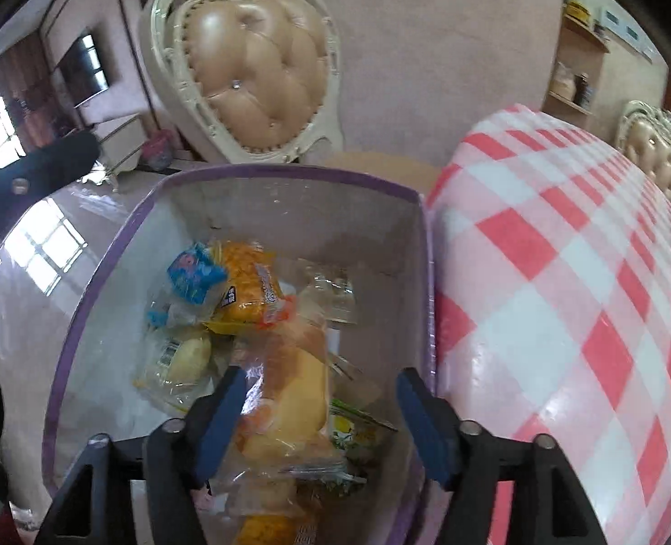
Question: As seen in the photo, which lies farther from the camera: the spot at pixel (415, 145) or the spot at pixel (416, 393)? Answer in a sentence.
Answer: I'd go with the spot at pixel (415, 145).

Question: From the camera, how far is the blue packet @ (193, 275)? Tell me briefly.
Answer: 20.0 cm.

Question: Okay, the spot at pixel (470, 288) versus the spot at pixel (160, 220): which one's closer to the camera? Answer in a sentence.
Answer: The spot at pixel (470, 288) is closer to the camera.

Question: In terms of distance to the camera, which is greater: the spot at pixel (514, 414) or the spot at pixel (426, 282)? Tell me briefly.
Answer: The spot at pixel (426, 282).

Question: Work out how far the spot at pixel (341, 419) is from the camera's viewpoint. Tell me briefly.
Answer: Approximately 15.6 cm.

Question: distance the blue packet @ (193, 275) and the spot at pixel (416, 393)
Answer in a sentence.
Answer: My estimate is 18.4 cm.

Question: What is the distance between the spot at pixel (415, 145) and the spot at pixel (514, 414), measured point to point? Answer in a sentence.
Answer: That's roughly 112.6 cm.

